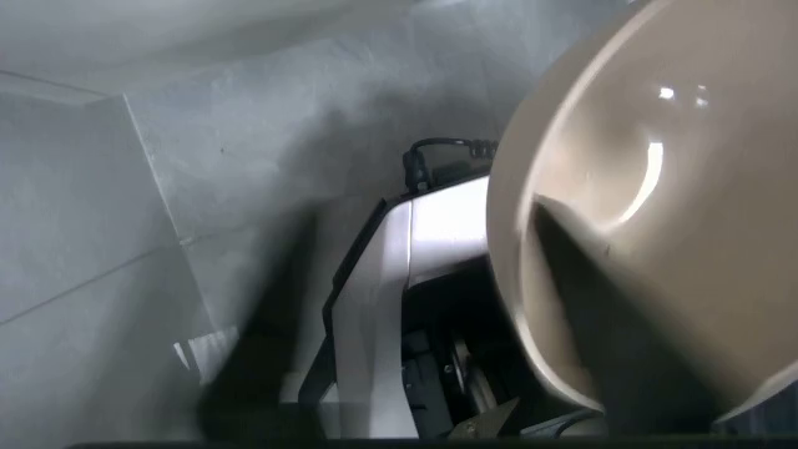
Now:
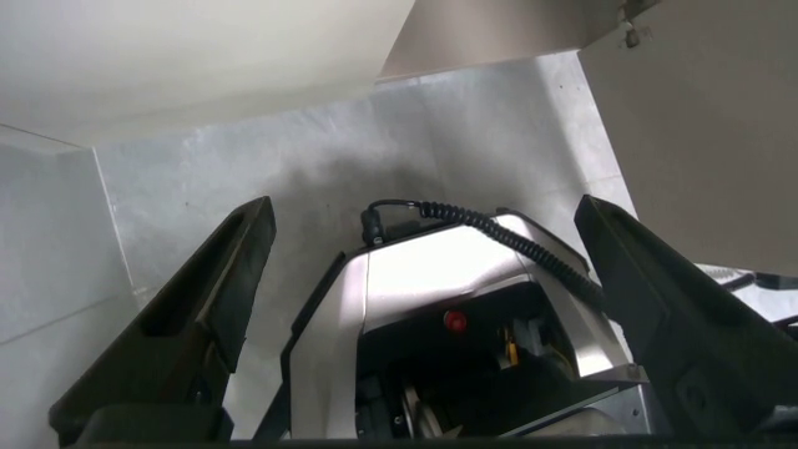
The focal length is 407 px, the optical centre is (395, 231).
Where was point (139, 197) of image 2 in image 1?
[174, 146]
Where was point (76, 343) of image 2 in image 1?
[126, 296]
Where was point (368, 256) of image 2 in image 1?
[411, 204]
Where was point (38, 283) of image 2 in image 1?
[80, 239]
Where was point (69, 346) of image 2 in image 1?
[119, 298]
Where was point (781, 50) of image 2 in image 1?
out of view
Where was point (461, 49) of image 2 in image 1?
out of view
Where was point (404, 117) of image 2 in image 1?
[452, 42]
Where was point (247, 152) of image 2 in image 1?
[279, 92]
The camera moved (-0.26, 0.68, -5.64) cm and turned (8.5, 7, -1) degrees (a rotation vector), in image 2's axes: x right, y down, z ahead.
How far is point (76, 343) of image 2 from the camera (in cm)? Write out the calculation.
Match in image 1: (126, 296)
Lens distortion: small
Without the rotation = (126, 296) rotated by (-8.5, -7, 1) degrees = (34, 364)
Disparity in x = 34 - 76 = -42 px
Pixels from centre = 34 - 395 = -361 px
Depth = (focal length * move right - pixels from centre * move ahead) / disparity = (407 * (-0.26) - (-361) * (-5.64)) / (-42) = (-105.82 - 2036.04) / (-42) = -2141.86 / (-42) = 51.0 cm
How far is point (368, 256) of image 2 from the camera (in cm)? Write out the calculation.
Match in image 1: (411, 204)
Lens distortion: small
Without the rotation = (411, 204) rotated by (-8.5, -7, 1) degrees = (361, 264)
Disparity in y = 264 - 256 = 8 px, too small to triangulate
Estimated depth ~ 50.7 cm
